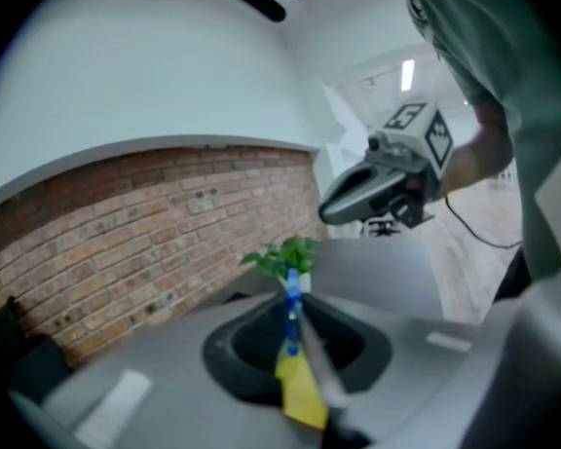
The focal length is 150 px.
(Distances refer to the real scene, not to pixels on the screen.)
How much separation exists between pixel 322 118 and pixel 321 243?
1104mm

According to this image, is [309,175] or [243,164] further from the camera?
[309,175]

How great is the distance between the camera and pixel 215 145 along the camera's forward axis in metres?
0.652

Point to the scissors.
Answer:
(293, 313)

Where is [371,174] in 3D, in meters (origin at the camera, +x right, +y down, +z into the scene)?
(0.109, -0.060, 0.153)

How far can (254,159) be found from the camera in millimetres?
829

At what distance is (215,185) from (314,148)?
92.7 centimetres

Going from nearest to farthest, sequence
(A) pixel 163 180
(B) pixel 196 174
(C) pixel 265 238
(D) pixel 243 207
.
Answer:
(A) pixel 163 180 → (B) pixel 196 174 → (D) pixel 243 207 → (C) pixel 265 238

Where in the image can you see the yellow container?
[303,396]

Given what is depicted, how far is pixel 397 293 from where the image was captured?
30.7 centimetres

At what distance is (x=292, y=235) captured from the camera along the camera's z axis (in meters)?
1.044

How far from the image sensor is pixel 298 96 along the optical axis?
3.428 ft

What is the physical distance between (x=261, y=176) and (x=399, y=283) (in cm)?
84.0

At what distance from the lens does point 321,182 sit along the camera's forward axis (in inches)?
52.83

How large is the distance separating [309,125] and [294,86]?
0.405 metres

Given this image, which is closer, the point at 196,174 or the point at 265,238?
the point at 196,174

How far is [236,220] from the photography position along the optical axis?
72.7cm

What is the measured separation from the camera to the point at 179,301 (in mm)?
501

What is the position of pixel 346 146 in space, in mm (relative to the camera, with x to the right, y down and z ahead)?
(926, -1120, 1826)
